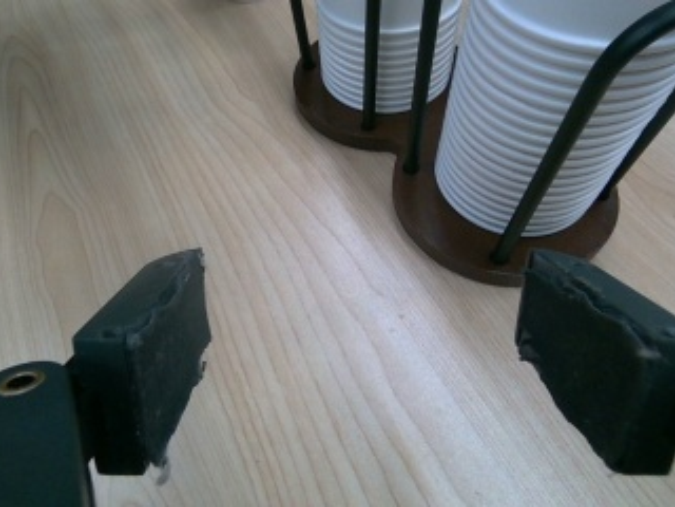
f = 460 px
* **3D distance between pixel x=222, y=115 and pixel x=355, y=134:** 87 mm.
* **pixel x=222, y=115 distance to camera:** 279 mm.
* **pixel x=403, y=451 z-depth:** 175 mm.
* **distance camera to pixel x=585, y=98:** 123 mm.
* **depth to pixel x=492, y=144:** 176 mm.
* **pixel x=623, y=205 or pixel x=606, y=446 farther away:** Pixel x=623, y=205.
* **measured depth of pixel x=355, y=134:** 250 mm.
